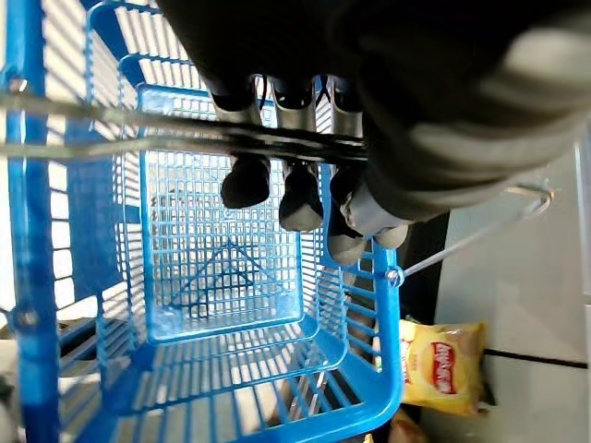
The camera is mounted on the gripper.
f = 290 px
Q1. Of the spot at pixel (x=434, y=93) and the spot at pixel (x=190, y=119), which sits deeper in the scene? Format: JSON
A1. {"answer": "spot at pixel (x=190, y=119)"}

Q2. Which object, the spot at pixel (x=170, y=214) or the spot at pixel (x=415, y=90), has more distance to the camera? Format: JSON
A2. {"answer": "spot at pixel (x=170, y=214)"}

Q3. I'm trying to figure out if the spot at pixel (x=171, y=321) or the spot at pixel (x=227, y=135) is closer to the camera. Which? Format: JSON
A3. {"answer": "spot at pixel (x=227, y=135)"}

